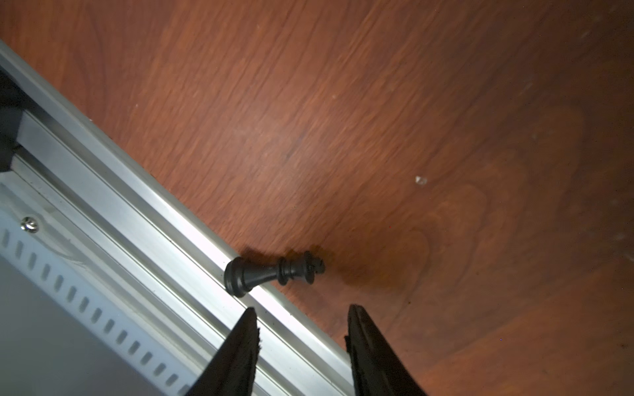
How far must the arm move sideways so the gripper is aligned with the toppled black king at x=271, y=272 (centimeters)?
1.9 cm left
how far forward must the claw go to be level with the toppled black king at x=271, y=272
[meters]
0.020 m
